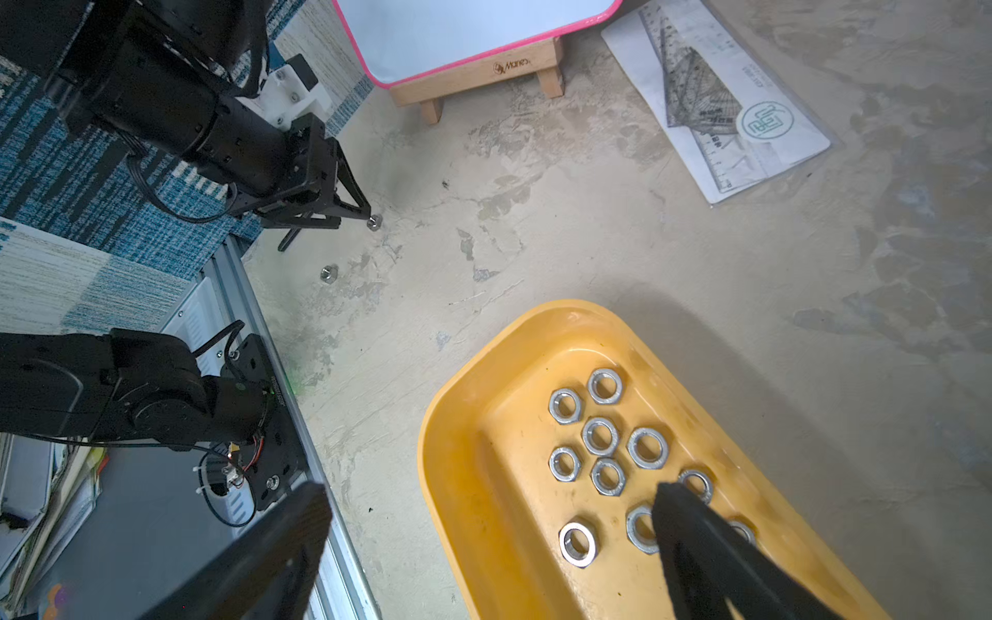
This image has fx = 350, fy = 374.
1. What's the left-right separation from the fingertips to the yellow tray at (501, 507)? Use centimetres.
Right: 0.7 centimeters
2. Say whether I should move up or down, in my camera's view, to point at the yellow tray.
[a] down
[b] up
a
3. What's the approach distance from the fingertips to the yellow tray?
[a] 20.3 centimeters
[b] 3.2 centimeters
[c] 11.0 centimeters
[d] 5.9 centimeters
c
